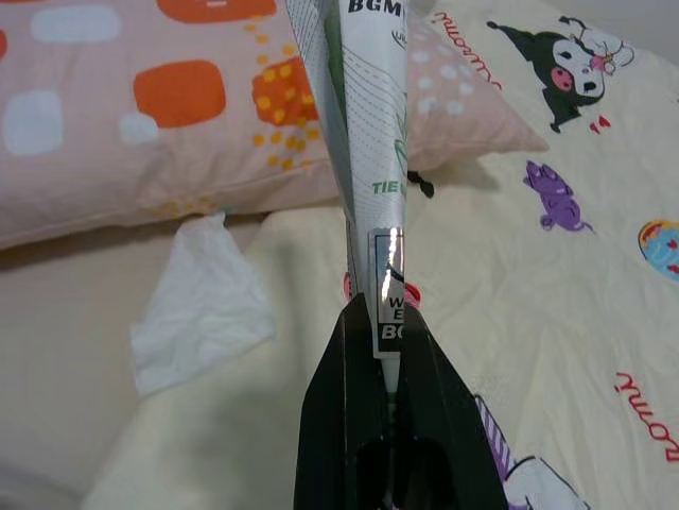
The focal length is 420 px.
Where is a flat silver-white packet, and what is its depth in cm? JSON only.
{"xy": [366, 118], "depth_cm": 7.5}
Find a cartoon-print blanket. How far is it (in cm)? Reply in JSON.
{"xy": [552, 213], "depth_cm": 49.3}
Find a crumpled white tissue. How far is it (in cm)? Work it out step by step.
Location: (202, 307)
Opposite edges: (131, 331), (254, 266)
Size in pixels = √((254 − 131)² + (331 − 266)²) = 139 px
Physical size ≈ 9.5 cm
Depth = focal length × physical size / size in pixels = 420 × 9.5 / 139 = 28.7 cm
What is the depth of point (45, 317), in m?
0.326
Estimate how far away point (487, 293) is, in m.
0.400
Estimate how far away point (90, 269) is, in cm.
34.9
